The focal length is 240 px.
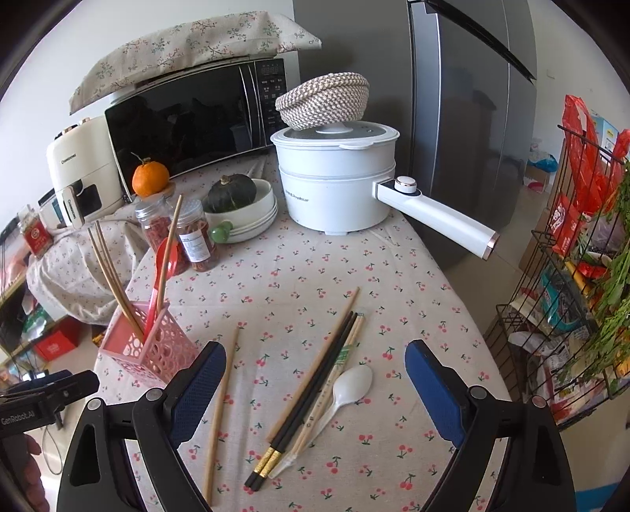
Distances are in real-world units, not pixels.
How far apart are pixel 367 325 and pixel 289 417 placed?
15.0 cm

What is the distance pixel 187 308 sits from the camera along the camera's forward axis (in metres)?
0.34

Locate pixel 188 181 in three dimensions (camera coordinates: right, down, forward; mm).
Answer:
(-328, -244, 526)

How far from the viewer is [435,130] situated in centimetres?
38.2

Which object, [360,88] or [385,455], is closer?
[385,455]

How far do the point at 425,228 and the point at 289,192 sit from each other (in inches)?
13.88

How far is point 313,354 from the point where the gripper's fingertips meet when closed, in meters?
0.16

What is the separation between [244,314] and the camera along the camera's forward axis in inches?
12.94

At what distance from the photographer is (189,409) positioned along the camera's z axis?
7.0 cm

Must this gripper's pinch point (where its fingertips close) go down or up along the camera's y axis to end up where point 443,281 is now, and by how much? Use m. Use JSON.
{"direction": "up", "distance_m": 0.029}

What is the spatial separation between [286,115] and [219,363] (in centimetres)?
42.4

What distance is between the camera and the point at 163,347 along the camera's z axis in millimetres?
206

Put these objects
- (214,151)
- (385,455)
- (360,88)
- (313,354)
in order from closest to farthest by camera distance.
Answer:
(385,455), (313,354), (360,88), (214,151)

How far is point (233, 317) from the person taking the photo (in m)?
0.33

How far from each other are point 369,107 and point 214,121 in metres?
0.38

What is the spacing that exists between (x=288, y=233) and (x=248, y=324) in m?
0.21

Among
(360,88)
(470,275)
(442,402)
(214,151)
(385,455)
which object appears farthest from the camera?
(470,275)

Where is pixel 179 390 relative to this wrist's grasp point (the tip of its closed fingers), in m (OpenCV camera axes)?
(-0.050, 0.004, -0.060)

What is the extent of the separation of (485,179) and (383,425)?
741 mm

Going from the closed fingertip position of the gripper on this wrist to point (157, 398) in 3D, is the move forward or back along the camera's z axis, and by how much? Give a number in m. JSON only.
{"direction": "back", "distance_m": 0.066}

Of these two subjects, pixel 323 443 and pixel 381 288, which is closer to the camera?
pixel 323 443

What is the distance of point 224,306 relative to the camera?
13.39 inches

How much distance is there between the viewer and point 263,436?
20.7 cm

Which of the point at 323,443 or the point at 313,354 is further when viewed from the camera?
the point at 313,354

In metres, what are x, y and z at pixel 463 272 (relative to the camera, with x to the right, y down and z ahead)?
(0.524, -0.015, 0.757)

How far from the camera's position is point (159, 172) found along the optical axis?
36.8cm

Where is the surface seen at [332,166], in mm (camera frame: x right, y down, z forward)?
(24, -167, 338)
